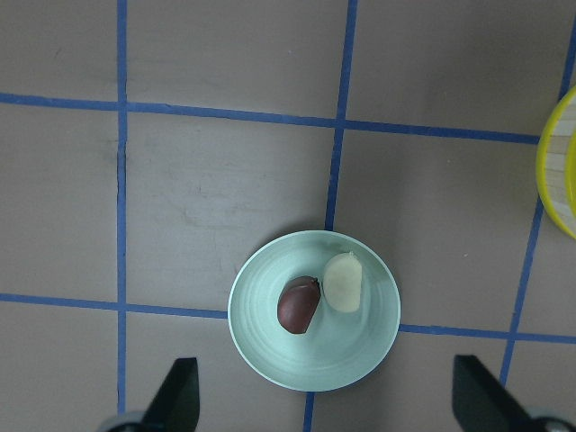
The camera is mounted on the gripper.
From where the picture was taken, the plate @ (343, 346) is about 523 mm away.
The plate @ (343, 346) has a width of 201 mm.
